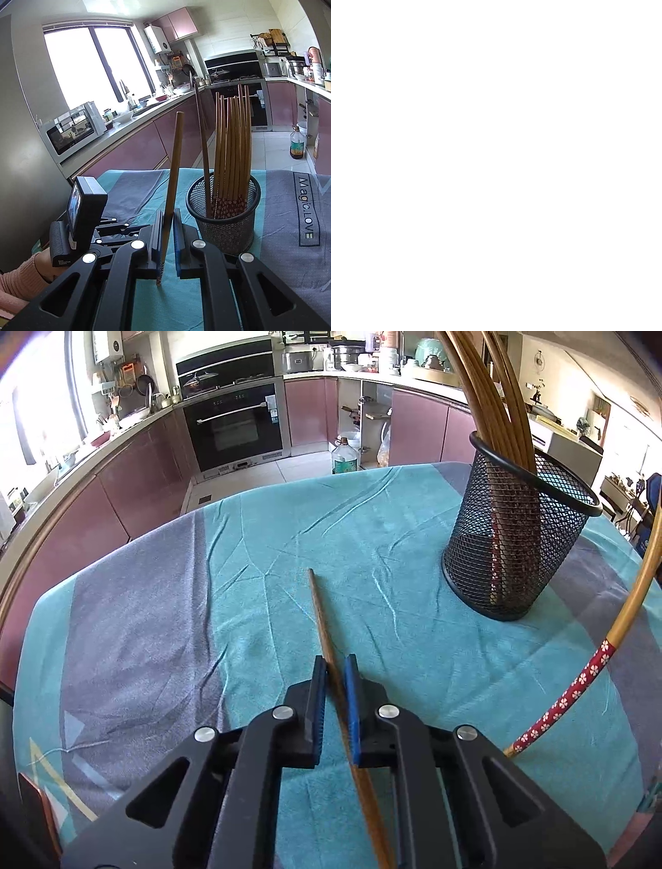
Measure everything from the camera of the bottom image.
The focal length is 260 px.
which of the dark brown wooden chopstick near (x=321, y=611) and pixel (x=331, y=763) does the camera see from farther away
The dark brown wooden chopstick near (x=321, y=611)
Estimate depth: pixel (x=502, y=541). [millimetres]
125 mm
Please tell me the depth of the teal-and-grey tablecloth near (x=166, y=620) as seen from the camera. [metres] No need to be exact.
0.15 m
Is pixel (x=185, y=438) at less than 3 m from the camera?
Yes
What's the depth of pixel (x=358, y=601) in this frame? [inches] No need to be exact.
6 in
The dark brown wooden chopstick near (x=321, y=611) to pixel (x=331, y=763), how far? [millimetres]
86 mm
